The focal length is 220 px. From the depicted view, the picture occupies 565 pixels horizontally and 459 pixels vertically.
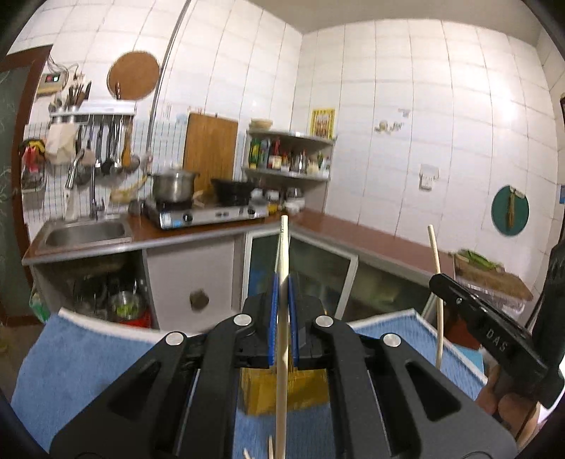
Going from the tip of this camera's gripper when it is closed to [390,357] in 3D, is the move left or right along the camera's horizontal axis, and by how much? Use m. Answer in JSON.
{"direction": "right", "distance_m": 0.036}

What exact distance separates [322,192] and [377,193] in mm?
507

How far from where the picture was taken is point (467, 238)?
1117mm

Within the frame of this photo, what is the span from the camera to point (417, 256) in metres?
1.091

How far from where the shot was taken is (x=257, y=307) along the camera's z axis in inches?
3.57

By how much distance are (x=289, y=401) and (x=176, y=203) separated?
3.685 ft

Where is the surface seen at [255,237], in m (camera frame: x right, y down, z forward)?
(-0.163, 0.072, 1.303)

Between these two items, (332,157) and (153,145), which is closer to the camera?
(153,145)

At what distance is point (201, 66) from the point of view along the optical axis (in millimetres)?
1218

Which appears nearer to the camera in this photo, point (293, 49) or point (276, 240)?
point (276, 240)

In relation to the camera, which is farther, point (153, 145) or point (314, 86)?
point (314, 86)

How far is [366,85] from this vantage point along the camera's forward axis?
146.9cm

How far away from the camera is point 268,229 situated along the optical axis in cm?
136.1

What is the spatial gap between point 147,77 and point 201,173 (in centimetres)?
82.8

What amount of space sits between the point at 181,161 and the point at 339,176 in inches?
49.45

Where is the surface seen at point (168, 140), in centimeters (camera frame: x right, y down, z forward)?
(-76.5, -57.0, 125.5)

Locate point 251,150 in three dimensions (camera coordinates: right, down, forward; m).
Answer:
(-0.264, -0.629, 1.770)

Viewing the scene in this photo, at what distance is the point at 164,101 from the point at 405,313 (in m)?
1.700

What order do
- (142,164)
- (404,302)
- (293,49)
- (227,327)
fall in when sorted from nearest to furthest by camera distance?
(227,327), (404,302), (142,164), (293,49)

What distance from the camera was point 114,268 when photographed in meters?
0.775

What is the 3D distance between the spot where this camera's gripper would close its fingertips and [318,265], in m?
1.258

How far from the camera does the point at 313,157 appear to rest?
1.794m

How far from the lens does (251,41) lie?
1.411 metres

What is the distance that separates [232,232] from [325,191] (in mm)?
1031

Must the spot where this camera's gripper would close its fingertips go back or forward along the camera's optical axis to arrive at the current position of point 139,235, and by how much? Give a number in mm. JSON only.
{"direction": "forward", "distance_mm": 717}

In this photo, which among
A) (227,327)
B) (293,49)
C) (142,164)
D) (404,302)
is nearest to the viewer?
(227,327)

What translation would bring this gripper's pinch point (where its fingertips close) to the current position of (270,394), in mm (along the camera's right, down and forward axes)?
(-15, 193, 98)
